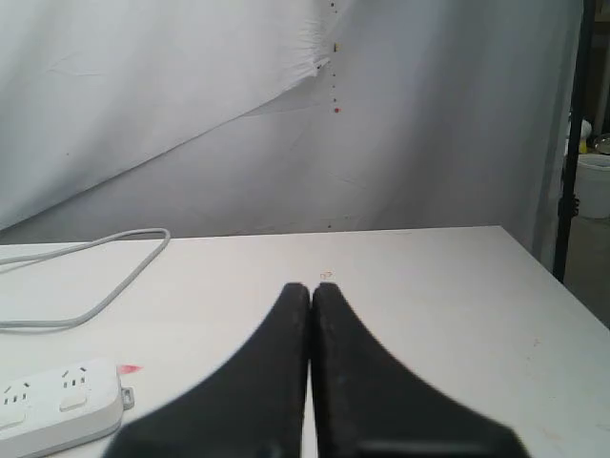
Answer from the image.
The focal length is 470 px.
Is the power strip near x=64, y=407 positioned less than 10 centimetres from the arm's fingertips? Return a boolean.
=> False
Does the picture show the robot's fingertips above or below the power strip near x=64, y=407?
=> Above
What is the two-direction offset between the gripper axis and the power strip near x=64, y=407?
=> 17.4 centimetres to the left, then 18.4 centimetres down
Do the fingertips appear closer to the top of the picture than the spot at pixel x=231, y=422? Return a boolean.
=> True
